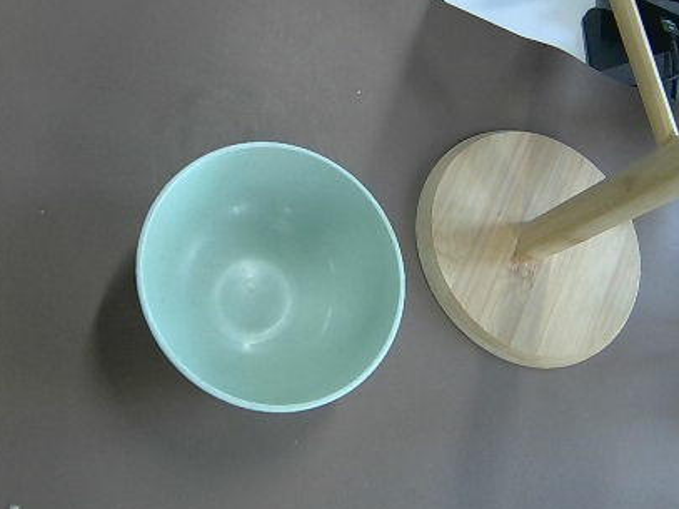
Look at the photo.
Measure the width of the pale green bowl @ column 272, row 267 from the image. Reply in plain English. The pale green bowl @ column 272, row 267 is roughly 13.3 cm across.
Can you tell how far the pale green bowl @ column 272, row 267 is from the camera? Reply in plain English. From the lens, the pale green bowl @ column 272, row 267 is about 42.1 cm away.
